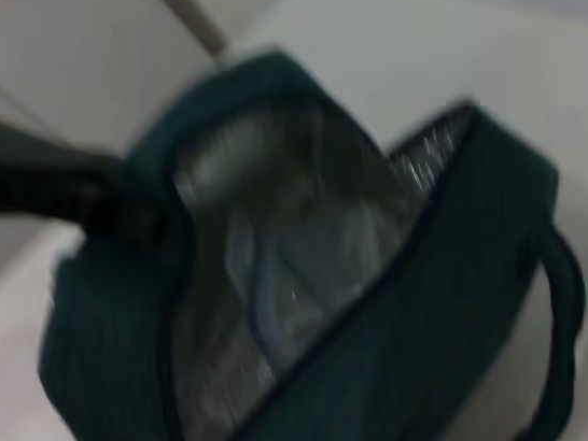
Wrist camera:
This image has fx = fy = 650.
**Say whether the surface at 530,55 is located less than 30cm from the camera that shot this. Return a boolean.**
false

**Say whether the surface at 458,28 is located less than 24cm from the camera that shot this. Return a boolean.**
false

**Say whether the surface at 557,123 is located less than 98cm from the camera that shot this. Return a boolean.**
true

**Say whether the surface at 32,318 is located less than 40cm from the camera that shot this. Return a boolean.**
false

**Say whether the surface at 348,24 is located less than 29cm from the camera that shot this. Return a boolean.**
false

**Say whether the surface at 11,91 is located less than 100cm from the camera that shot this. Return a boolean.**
false

